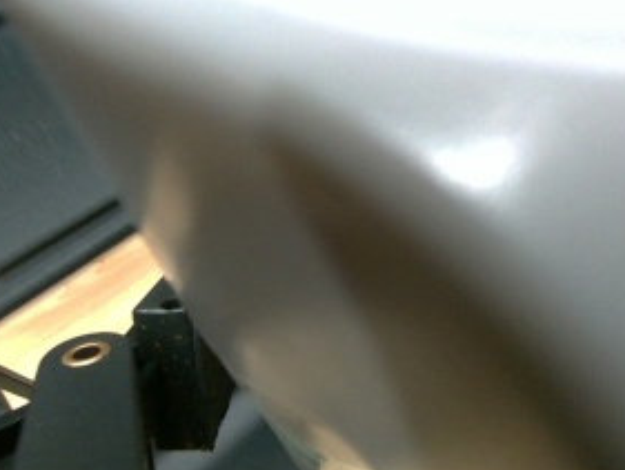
What's the depth to the spot at pixel <152, 353> (m)? No need to be exact. Answer in a sentence.
I'd say 0.08 m.
Please estimate how far the spot at pixel <183, 433> lies from the spot at pixel <121, 277>. (in m) No need to be exact. Answer in a sentence.
I'd say 0.45 m.
The spot at pixel <183, 433> and the spot at pixel <25, 339>: which is further from the camera? Tell me briefly.
The spot at pixel <25, 339>, I'd say.
Depth to the spot at pixel <121, 277>, please. (in m) No need to be exact. Answer in a sentence.
I'd say 0.49 m.
How far does the camera sit from the spot at pixel <187, 388> (m)? No need to be exact. Answer in a sentence.
That's 0.08 m.
